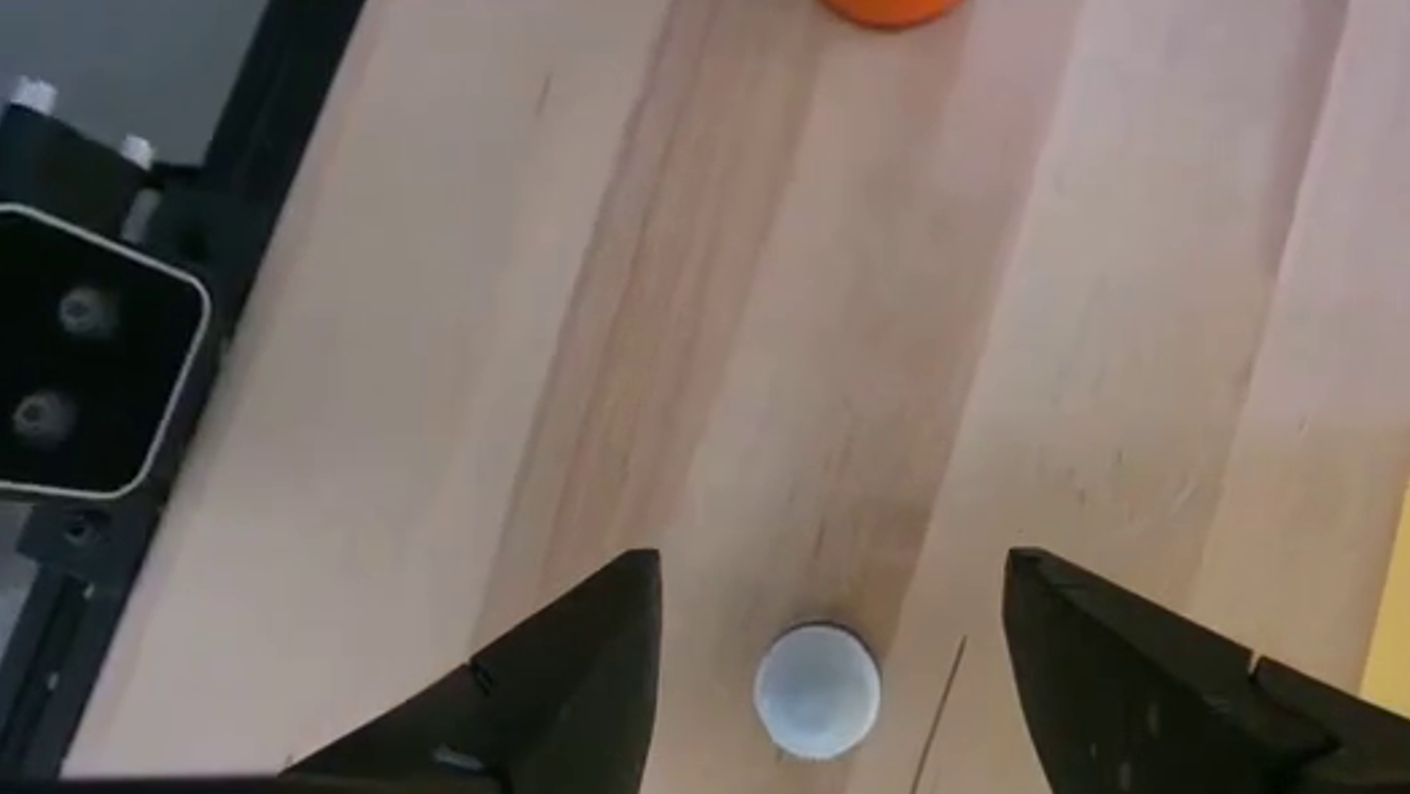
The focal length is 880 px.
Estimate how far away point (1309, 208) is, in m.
0.155
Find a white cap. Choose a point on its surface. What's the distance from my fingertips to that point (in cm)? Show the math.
Where the fingertips would meet: at (853, 600), depth ≈ 10.9 cm
White cap: at (816, 693), depth ≈ 11.8 cm
Forward = object depth - fingertip depth = 11.8 - 10.9 = 0.9 cm
Right of the fingertips ≈ -0.4 cm
Down from the fingertips ≈ 1.4 cm
Total distance = √(forward² + right² + down²) = √(0.9² + (-0.4)² + 1.4²) = 1.7 cm
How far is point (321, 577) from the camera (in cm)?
16.4
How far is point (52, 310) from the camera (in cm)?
13.4
